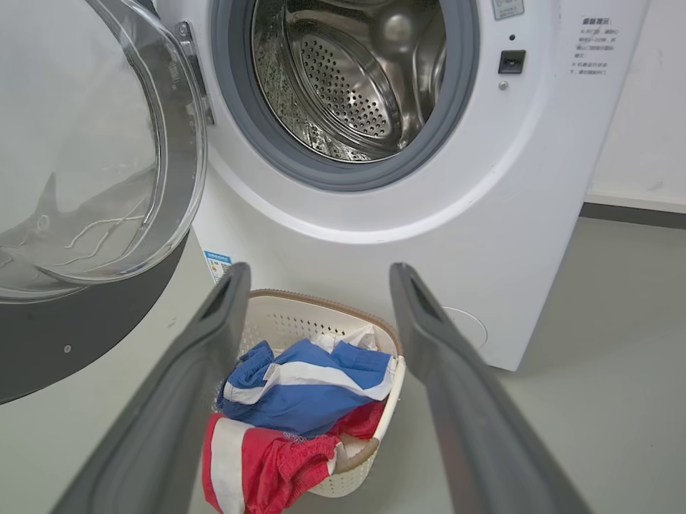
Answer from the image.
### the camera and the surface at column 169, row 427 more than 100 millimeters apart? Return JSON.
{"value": false}

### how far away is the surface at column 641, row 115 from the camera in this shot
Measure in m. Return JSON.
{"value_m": 0.822}

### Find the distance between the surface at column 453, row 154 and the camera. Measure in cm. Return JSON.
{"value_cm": 44.0}

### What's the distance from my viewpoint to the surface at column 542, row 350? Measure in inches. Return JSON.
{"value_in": 26.3}

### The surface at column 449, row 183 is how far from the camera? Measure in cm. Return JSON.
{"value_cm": 46.1}

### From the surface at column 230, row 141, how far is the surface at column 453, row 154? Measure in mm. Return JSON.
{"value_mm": 335}

